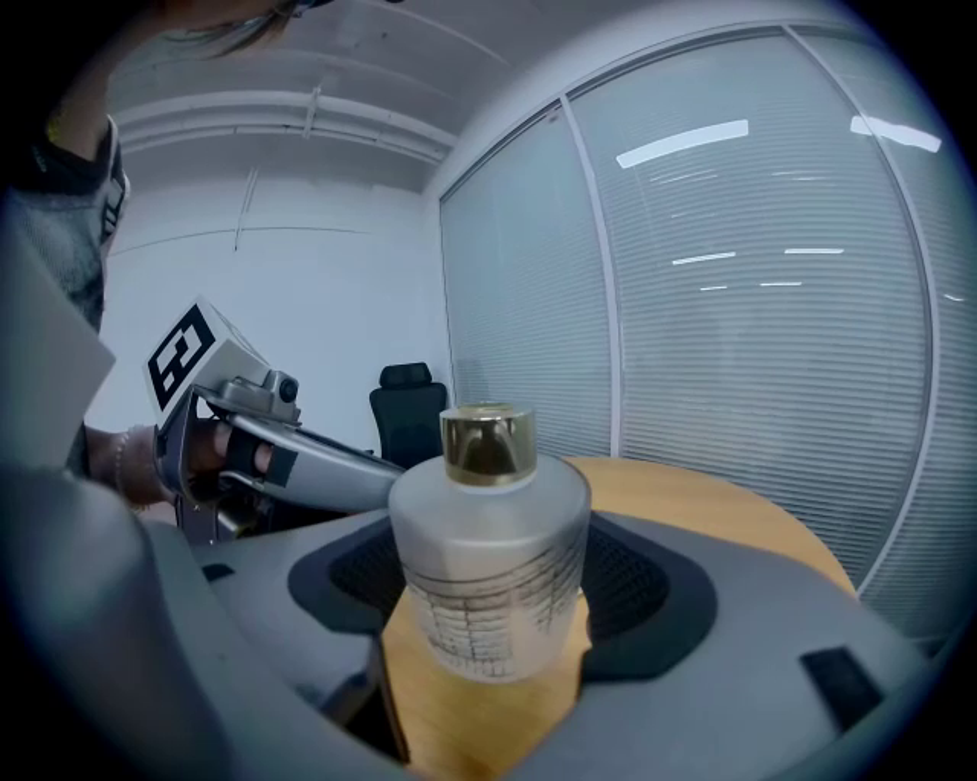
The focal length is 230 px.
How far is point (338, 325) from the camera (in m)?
1.33
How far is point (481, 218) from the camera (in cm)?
112.9
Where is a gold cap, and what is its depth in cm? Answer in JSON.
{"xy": [490, 440], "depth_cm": 6.3}
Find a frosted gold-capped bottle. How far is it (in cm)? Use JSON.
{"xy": [490, 519], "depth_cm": 5.7}
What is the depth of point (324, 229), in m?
1.19
